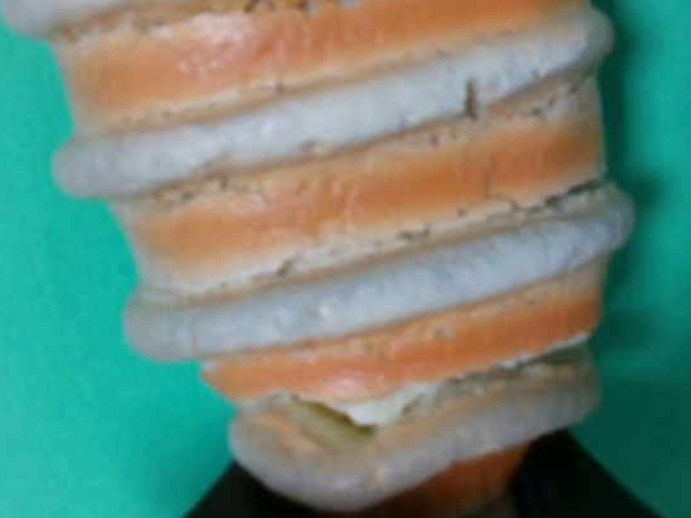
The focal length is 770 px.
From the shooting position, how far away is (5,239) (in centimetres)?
12.5

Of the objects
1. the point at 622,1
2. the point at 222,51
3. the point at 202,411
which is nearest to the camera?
the point at 222,51

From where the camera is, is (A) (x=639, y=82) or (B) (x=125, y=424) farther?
(B) (x=125, y=424)

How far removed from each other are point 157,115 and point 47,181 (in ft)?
0.17

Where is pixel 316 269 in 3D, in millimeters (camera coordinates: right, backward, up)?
(-3, -79, -1)

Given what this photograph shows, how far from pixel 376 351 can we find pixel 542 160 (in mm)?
26

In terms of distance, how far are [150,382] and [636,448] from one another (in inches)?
3.20

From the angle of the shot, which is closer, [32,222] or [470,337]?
[470,337]

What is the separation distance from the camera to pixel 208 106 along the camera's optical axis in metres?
0.08

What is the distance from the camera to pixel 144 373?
131mm

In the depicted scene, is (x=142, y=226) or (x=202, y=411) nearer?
(x=142, y=226)

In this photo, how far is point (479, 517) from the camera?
87 millimetres

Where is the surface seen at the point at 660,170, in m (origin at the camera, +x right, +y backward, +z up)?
(0.045, -0.112, 0.013)

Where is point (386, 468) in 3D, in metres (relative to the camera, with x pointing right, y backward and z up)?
(0.004, -0.080, -0.021)

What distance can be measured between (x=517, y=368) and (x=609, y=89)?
1.85 inches

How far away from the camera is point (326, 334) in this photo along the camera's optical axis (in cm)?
7.7

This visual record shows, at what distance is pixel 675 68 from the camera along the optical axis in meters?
0.11

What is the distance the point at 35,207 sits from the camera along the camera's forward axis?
12.3 cm

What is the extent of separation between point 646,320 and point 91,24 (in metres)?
0.09

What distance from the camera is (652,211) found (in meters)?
0.11

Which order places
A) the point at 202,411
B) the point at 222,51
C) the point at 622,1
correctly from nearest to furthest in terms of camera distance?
the point at 222,51
the point at 622,1
the point at 202,411

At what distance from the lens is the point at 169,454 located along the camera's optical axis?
0.451ft
